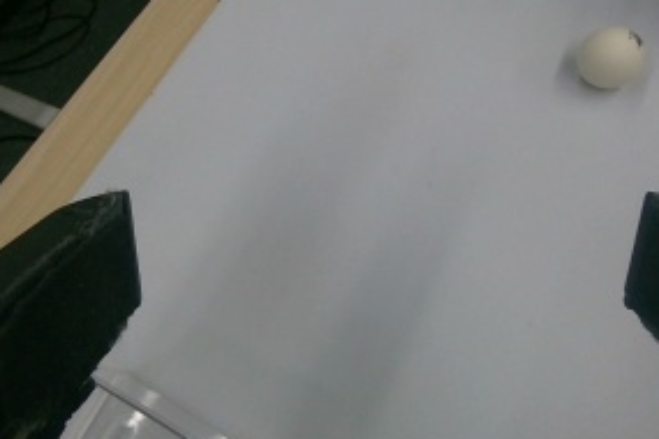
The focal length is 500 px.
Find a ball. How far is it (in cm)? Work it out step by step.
Location: (611, 58)
Edge pixels: (594, 31), (622, 87)
Size in pixels = sqrt((622 - 594)**2 + (87 - 31)**2) = 63 px
Real size ~ 4.1 cm
Distance from the camera = focal length * real size / size in pixels = 500 * 4.1 / 63 = 32.5 cm
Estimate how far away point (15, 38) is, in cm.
163.7
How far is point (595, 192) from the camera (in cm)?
31.6
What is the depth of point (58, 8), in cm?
167.2
